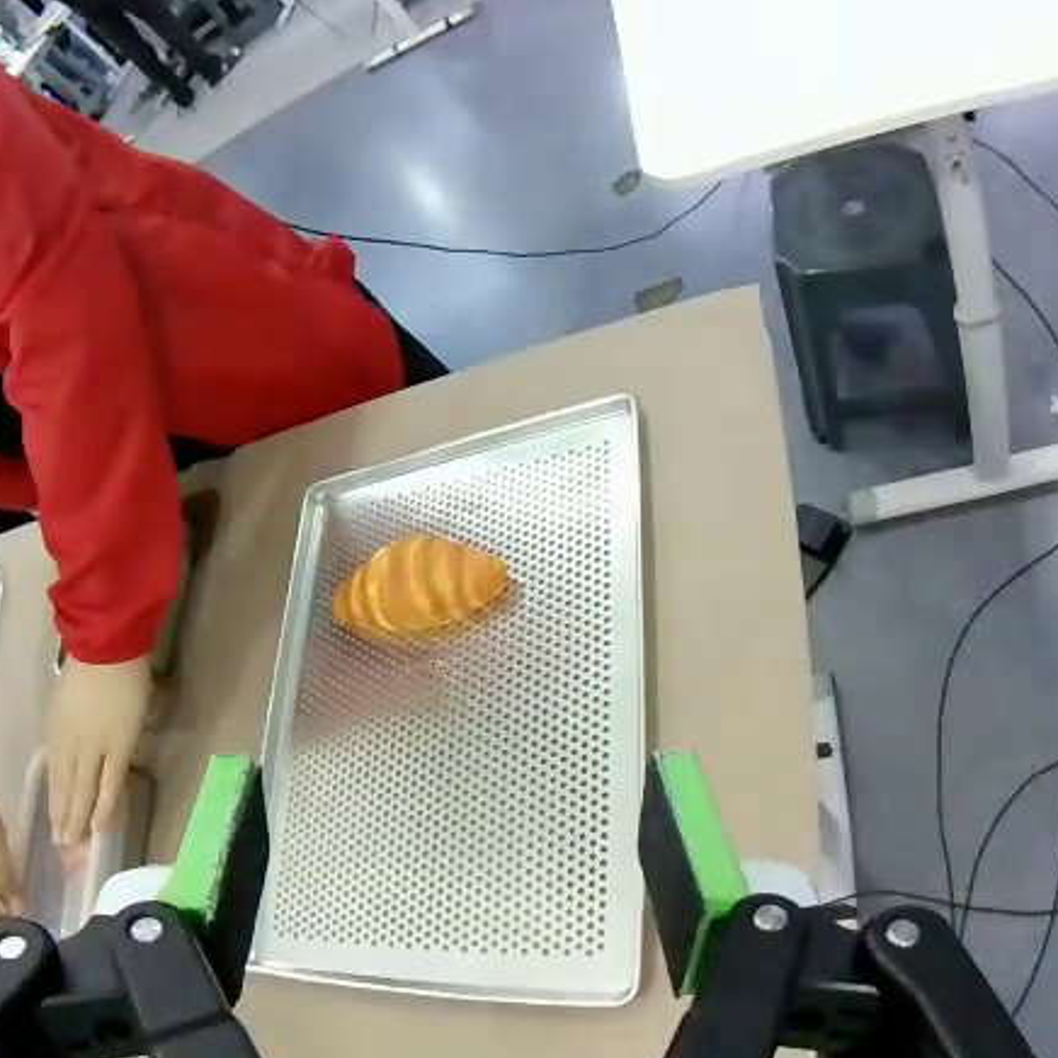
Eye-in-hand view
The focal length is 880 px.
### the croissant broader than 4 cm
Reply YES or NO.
YES

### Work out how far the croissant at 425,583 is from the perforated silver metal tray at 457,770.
12.9 cm

